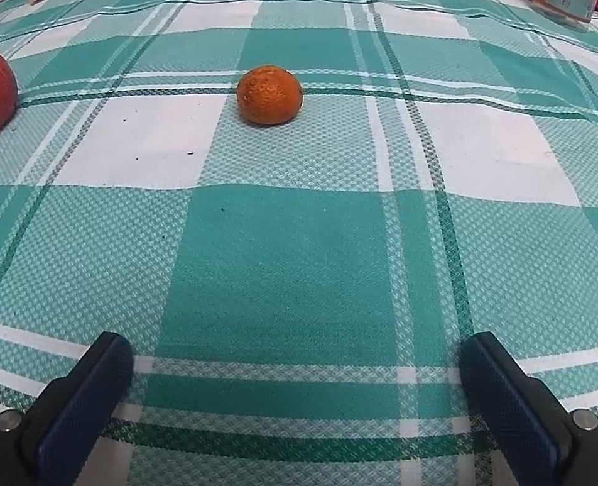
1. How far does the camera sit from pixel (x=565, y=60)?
around 10.2 inches
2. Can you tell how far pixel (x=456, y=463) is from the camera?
around 3.5 inches
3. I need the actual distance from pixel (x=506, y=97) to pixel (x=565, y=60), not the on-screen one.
around 5.5 inches
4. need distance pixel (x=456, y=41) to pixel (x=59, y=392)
around 12.6 inches
